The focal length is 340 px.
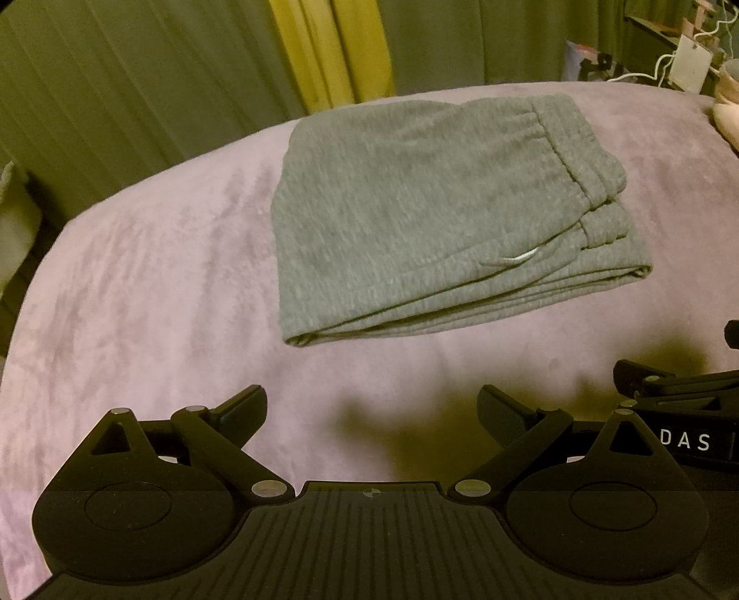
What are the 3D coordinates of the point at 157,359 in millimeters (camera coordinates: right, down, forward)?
(-215, 49, 274)

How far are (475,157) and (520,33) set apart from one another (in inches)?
39.90

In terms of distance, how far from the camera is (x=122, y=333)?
28.4 cm

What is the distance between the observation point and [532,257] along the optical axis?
0.715 ft

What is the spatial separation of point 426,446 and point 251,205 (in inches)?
11.58

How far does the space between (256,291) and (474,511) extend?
286mm

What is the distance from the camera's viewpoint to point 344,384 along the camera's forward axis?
247 mm

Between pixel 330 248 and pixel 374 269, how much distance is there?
0.122ft

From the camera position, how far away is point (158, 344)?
0.925ft

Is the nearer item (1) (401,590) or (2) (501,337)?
(1) (401,590)

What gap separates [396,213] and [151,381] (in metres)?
0.267

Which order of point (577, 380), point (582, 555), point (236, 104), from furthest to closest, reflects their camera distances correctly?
point (236, 104), point (577, 380), point (582, 555)

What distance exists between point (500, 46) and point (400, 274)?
109.8cm

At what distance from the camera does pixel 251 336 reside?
0.284 metres

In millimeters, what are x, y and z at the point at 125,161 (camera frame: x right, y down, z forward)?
(-957, -554, 919)

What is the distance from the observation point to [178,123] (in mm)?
892

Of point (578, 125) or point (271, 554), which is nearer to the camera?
point (271, 554)

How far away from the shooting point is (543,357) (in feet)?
0.729

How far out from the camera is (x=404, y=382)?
9.26 inches

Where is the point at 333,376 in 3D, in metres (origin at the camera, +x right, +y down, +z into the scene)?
(-0.035, 0.052, 0.253)

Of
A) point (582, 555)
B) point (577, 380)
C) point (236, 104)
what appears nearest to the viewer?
point (582, 555)

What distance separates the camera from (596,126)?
344mm

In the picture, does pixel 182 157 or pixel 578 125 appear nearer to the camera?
pixel 578 125
